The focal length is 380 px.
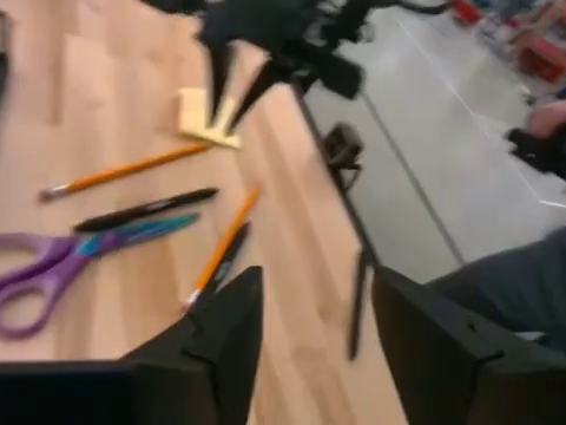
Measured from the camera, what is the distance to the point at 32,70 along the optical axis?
321 millimetres

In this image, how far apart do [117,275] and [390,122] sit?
2180 mm

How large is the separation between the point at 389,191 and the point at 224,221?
5.575ft

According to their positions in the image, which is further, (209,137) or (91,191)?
(209,137)

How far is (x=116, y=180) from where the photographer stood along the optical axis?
0.308m

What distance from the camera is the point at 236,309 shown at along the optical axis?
7.6 cm

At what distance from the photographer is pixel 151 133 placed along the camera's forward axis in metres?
0.349

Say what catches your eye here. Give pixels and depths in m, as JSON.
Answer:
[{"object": "scissors", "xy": [17, 262], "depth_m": 0.242}]

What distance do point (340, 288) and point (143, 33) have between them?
34.0 centimetres

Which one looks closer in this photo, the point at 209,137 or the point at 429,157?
the point at 209,137

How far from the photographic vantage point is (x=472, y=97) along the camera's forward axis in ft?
7.941

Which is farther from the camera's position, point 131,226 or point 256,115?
point 256,115

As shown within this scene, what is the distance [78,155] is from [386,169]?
1.869 metres

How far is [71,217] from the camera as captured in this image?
0.900 ft

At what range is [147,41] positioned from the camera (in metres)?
0.410

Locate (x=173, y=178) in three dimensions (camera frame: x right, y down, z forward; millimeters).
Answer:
(-96, -29, 336)

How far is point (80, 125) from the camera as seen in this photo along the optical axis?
0.317 meters

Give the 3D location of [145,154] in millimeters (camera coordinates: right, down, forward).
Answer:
(-120, -51, 335)
